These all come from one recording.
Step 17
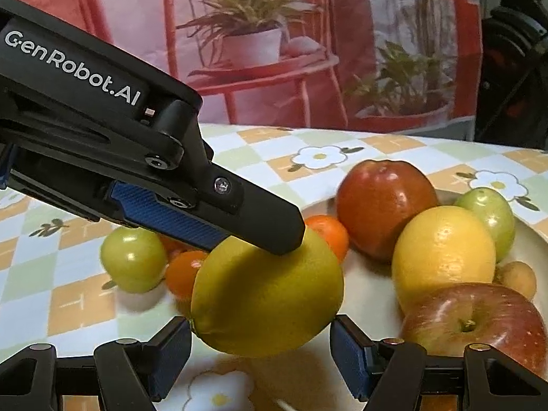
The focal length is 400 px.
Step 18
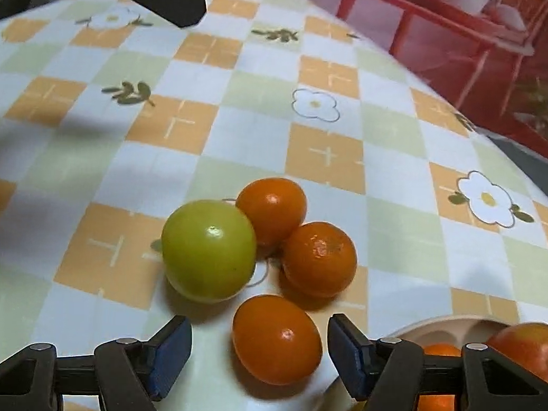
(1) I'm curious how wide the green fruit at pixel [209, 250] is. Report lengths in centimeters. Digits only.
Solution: 4
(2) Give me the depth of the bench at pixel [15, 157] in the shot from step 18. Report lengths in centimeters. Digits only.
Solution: 23
